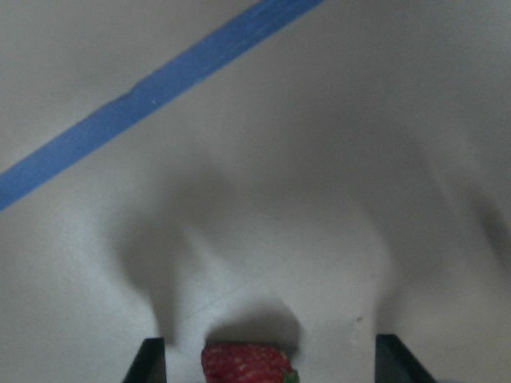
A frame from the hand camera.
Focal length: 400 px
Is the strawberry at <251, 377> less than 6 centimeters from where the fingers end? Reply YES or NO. YES
